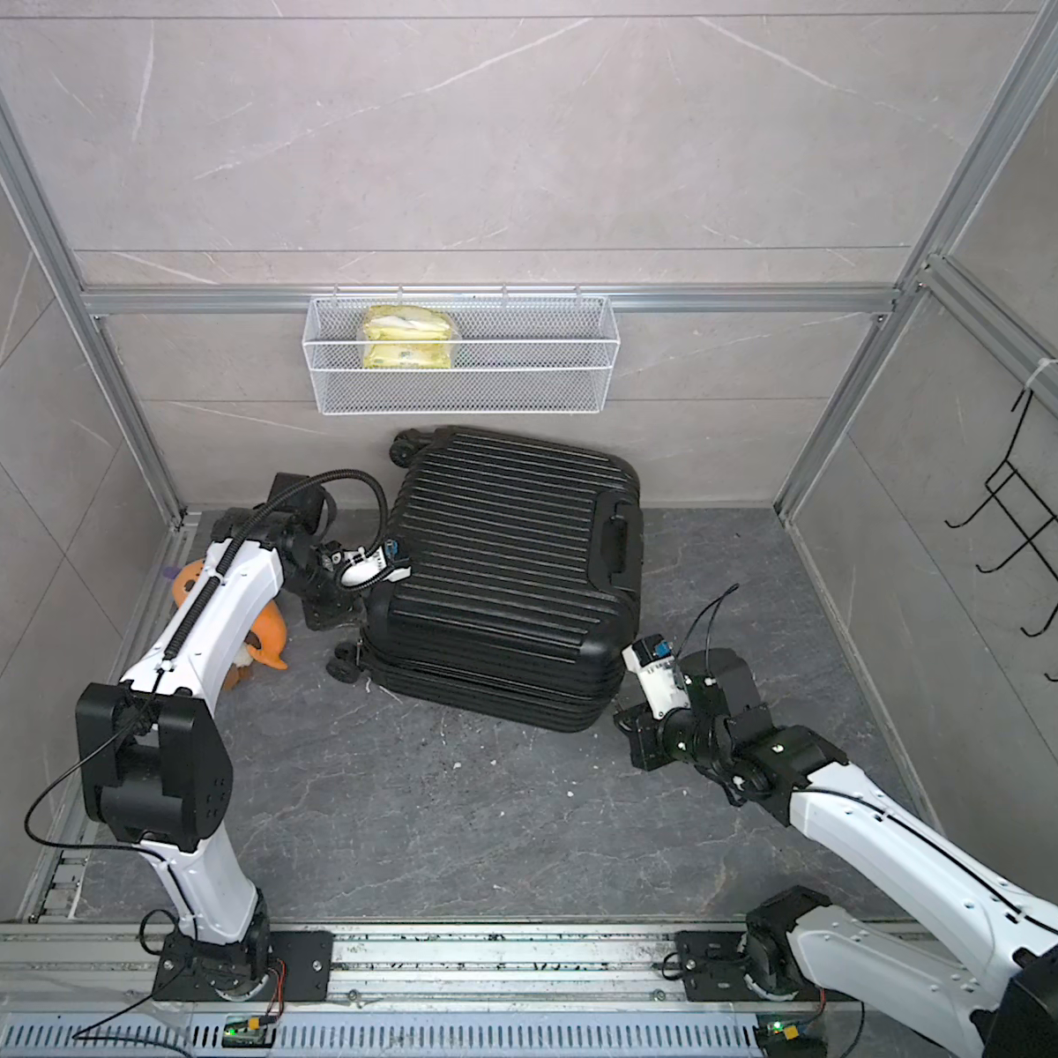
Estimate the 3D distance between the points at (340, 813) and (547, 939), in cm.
30.5
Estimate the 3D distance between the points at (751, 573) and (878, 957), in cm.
68.5
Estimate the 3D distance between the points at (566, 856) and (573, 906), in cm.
5.9
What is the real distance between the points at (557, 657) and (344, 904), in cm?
40.7
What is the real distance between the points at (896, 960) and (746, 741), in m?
0.202
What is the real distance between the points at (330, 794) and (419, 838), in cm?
13.8
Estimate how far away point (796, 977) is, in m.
0.638
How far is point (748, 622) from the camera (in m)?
1.068
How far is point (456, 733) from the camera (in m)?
0.946
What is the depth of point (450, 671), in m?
0.863
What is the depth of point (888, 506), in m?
1.005
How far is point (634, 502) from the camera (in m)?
0.965
